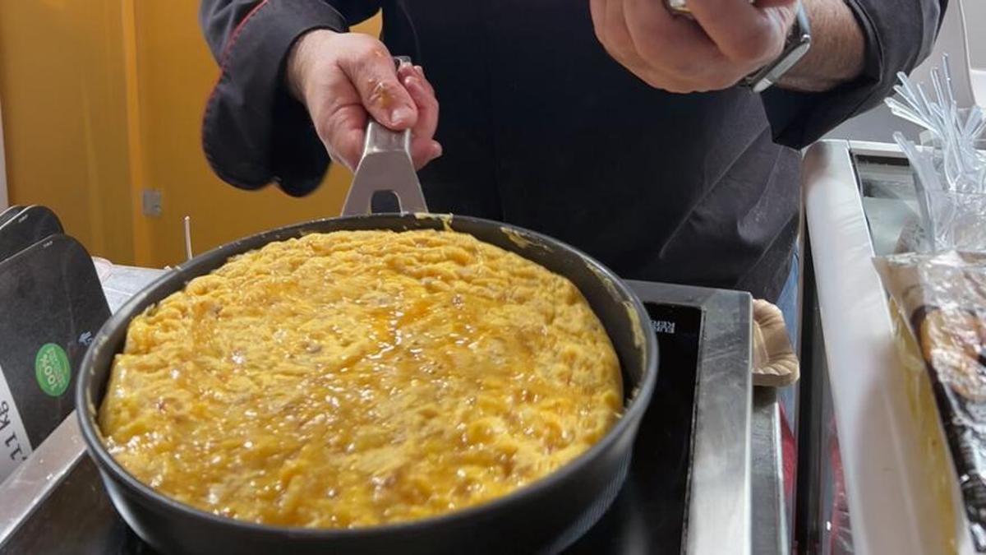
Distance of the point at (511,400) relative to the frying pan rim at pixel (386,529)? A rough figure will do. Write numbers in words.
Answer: sixteen centimetres
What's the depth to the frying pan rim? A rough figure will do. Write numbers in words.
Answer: seventy-five centimetres
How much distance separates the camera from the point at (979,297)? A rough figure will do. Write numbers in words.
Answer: eighty-nine centimetres
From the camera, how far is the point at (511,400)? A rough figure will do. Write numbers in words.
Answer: eighty-nine centimetres
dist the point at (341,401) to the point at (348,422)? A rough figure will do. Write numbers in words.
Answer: two centimetres
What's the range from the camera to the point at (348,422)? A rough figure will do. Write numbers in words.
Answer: eighty-six centimetres
